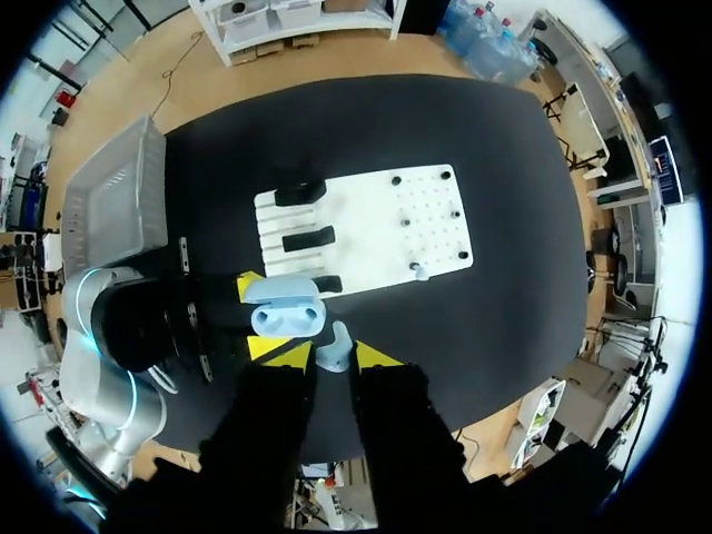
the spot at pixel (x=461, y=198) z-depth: 31.8 centimetres.
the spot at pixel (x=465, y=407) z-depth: 32.6 centimetres.
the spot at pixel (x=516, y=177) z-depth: 32.1 centimetres.
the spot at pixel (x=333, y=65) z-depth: 105.2 centimetres.
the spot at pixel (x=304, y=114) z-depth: 31.2 centimetres.
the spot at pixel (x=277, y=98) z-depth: 31.1 centimetres.
